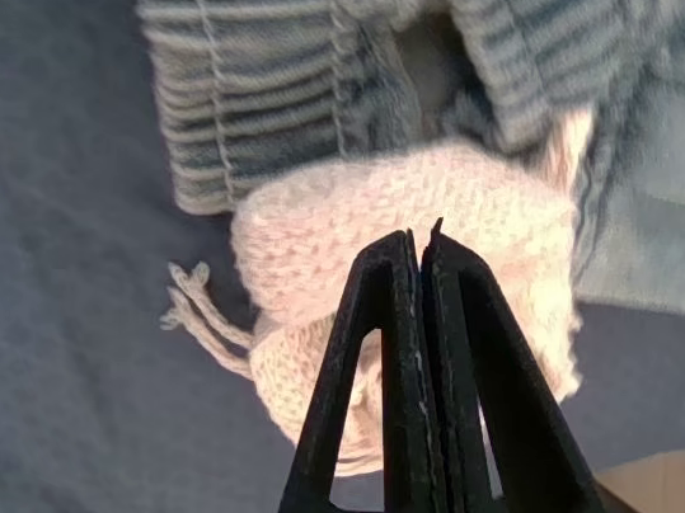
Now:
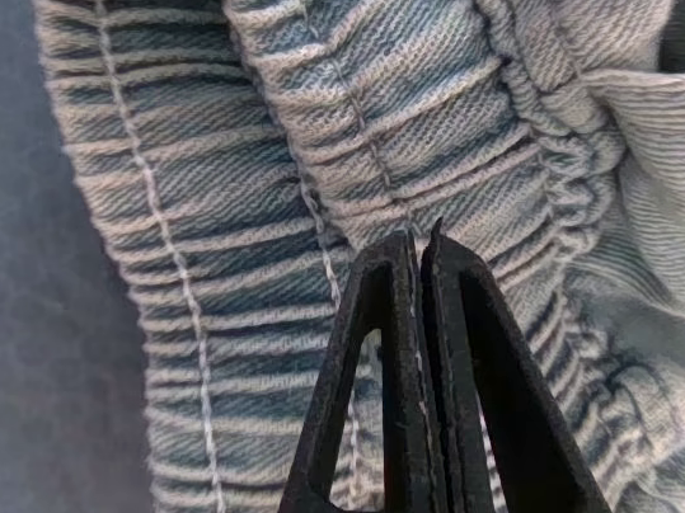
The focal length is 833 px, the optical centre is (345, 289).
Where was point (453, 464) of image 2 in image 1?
on the gripper
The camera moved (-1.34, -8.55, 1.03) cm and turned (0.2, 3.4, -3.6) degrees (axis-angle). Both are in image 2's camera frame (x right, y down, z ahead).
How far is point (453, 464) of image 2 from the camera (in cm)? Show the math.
In image 1: it moves with the camera, so can't triangulate
Depth ≈ 8.7 cm
